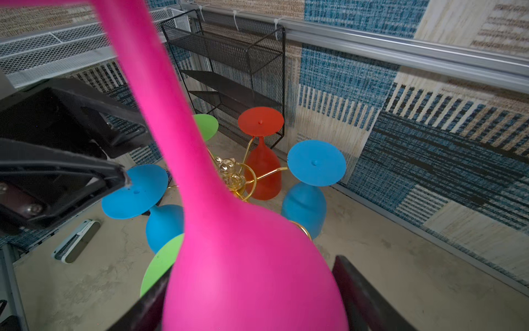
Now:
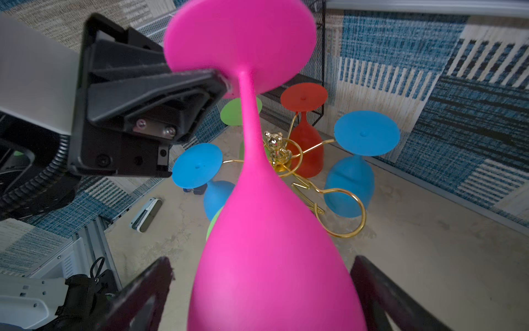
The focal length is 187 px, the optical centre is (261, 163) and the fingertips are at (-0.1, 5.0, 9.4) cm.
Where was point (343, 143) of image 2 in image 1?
[296, 173]
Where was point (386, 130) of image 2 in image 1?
[333, 161]
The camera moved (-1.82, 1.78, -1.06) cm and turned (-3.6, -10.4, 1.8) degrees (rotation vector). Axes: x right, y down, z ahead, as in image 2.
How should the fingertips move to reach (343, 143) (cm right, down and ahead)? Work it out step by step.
In image 1: (296, 173)
Lens distortion: small, but non-square pixels can throw off triangulation
Depth ≈ 23.6 cm
Right of the camera = (x − centre x) × depth / focal length = (343 − 261) × 23.6 / 187 = 10.3 cm
Down from the camera = (y − centre y) × depth / focal length = (143 − 163) × 23.6 / 187 = -2.5 cm
Offset = (right, down, depth) − fingertips = (10.3, -2.5, 23.6) − (-0.1, 5.0, 9.4) = (10.4, -7.5, 14.2) cm
Is that point where the fingertips would close? no
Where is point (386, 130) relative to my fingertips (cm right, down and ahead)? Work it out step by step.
In image 1: (333, 161)
Lens distortion: small, but non-square pixels can throw off triangulation
Depth ≈ 23.2 cm
Right of the camera ≈ 15.5 cm
Down from the camera ≈ -3.9 cm
Offset = (right, down, depth) − fingertips = (15.5, -3.9, 23.2) − (-0.1, 5.0, 9.4) = (15.6, -8.9, 13.8) cm
Is that point where the fingertips would close? no
